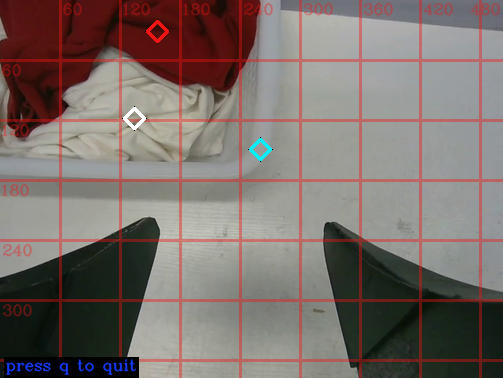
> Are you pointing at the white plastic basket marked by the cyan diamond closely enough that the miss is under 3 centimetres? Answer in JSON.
{"answer": false}
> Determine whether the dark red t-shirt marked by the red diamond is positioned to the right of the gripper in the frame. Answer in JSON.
{"answer": false}
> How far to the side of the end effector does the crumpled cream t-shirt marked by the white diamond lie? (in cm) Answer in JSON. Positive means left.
{"left_cm": 10.1}
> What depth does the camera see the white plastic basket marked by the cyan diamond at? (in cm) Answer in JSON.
{"answer_cm": 24.4}
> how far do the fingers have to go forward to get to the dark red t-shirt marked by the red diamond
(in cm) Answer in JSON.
{"answer_cm": 18.9}
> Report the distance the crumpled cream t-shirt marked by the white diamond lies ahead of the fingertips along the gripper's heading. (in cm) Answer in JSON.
{"answer_cm": 14.2}
